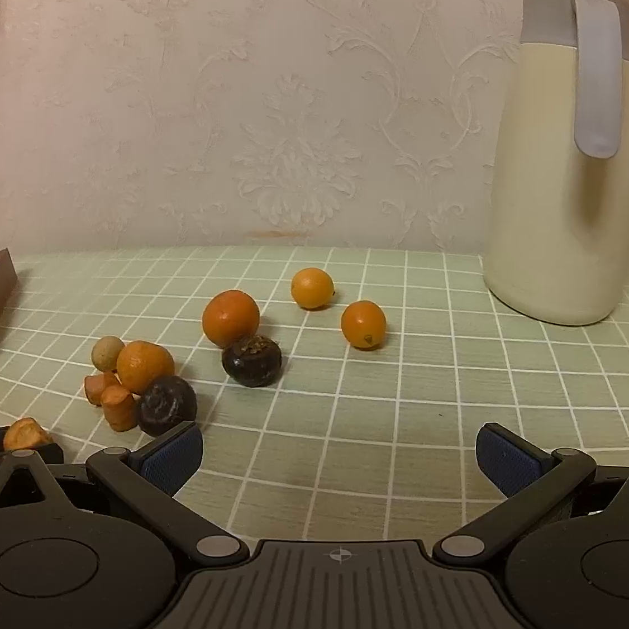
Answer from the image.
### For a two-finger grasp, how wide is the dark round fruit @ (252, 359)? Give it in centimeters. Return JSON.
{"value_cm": 3.8}

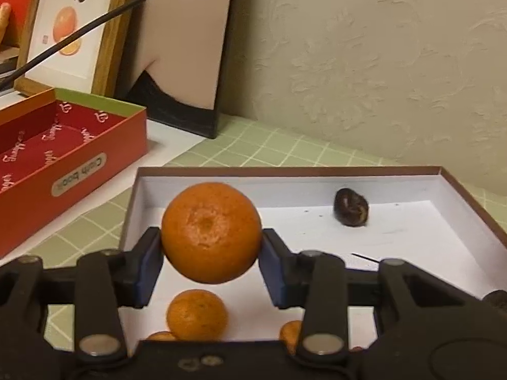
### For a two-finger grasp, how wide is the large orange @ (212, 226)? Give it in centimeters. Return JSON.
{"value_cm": 3.8}

